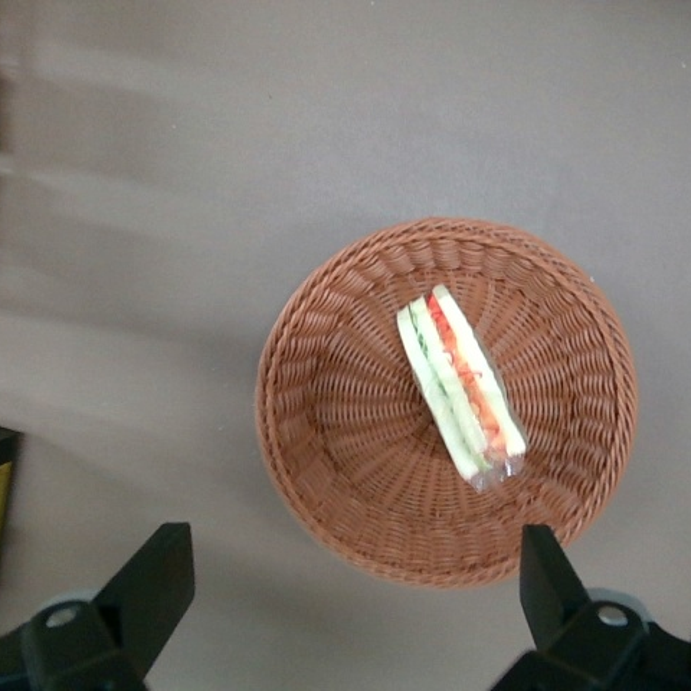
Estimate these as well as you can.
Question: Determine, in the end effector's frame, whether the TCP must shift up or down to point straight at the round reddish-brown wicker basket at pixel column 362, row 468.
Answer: In the gripper's frame, the vertical direction toward the round reddish-brown wicker basket at pixel column 362, row 468 is down.

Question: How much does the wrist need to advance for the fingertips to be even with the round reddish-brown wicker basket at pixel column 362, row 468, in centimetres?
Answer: In the pointing direction, the distance still to close between the jaws and the round reddish-brown wicker basket at pixel column 362, row 468 is 31 cm.

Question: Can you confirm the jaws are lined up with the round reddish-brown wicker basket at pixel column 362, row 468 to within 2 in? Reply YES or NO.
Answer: NO

